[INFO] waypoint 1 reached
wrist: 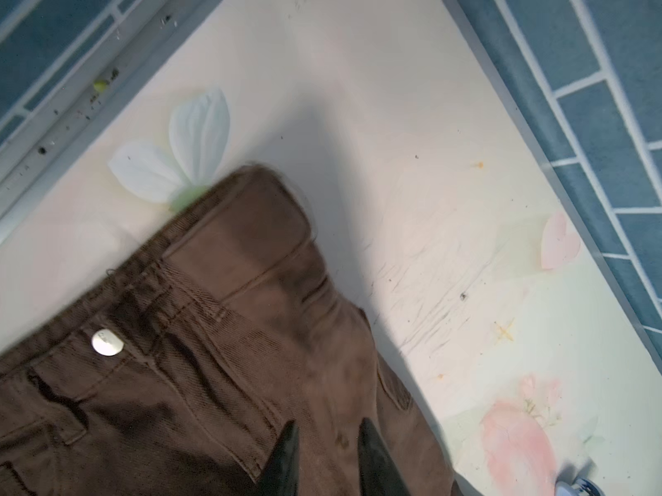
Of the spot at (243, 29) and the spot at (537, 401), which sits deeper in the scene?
The spot at (537, 401) is deeper.
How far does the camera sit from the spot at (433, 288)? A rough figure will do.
It's about 24 centimeters away.
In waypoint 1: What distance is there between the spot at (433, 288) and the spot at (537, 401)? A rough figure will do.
My estimate is 18 centimeters.
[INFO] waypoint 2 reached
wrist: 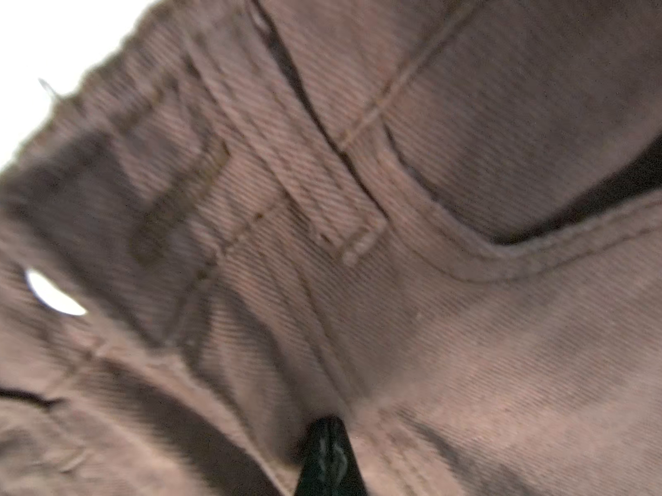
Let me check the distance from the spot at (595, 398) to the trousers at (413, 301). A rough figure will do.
About 7 centimeters apart.
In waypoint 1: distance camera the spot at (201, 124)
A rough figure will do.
19 centimeters, roughly.
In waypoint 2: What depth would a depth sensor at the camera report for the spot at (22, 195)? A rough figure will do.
Maybe 6 centimeters.
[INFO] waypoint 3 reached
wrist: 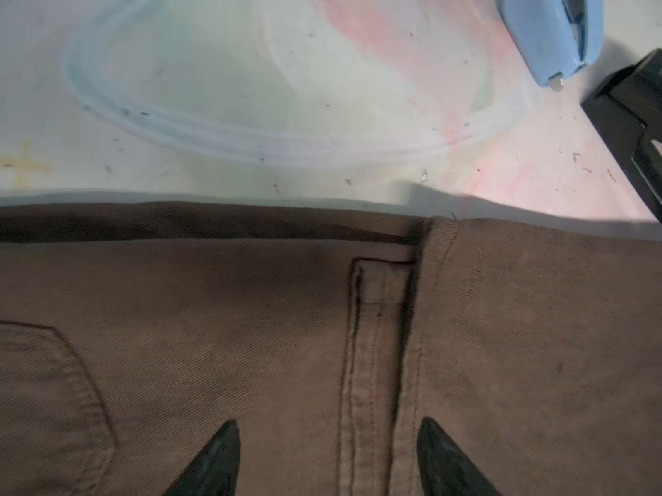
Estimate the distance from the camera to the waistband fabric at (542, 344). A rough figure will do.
Looks like 16 centimeters.
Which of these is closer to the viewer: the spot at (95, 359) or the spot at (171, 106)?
Looks like the spot at (95, 359).
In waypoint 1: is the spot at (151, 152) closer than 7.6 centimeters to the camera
no
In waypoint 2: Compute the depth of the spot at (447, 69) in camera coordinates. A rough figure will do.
Its depth is about 7 centimeters.
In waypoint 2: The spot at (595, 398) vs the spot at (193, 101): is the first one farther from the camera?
yes
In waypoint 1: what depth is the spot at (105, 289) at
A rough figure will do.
The depth is 18 centimeters.
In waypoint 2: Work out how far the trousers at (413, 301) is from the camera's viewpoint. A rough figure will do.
It's 9 centimeters away.
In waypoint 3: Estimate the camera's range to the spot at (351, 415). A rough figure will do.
14 centimeters, roughly.
